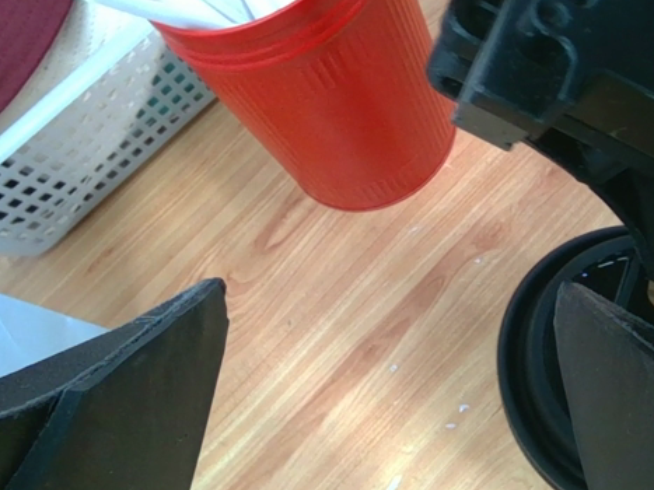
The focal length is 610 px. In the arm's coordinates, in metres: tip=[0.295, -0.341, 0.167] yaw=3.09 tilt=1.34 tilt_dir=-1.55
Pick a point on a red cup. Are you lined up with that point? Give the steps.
Red cup: at (315, 70)
Where the gripper would land if lowered straight down: (489, 404)
Gap right in the image ≈ -0.042 m
Gap up in the image ≈ 0.107 m
Image right, in the arm's axes = (cos(yaw), sin(yaw)) = (cos(3.09), sin(3.09)) = (-0.999, 0.052)
Image up, in the arm's axes = (-sin(yaw), cos(yaw)) = (-0.052, -0.999)
Move = gap right × image right + gap up × image up = -0.042 × (-0.999, 0.052) + 0.107 × (-0.052, -0.999) = (0.036, -0.109) m
Target = tip + move = (0.295, -0.341) + (0.036, -0.109) = (0.331, -0.450) m
Distance to move = √(0.036² + (-0.109)²) = 0.115 m
Lined up (within 0.02 m)? 0.115 ≥ 0.02, so no
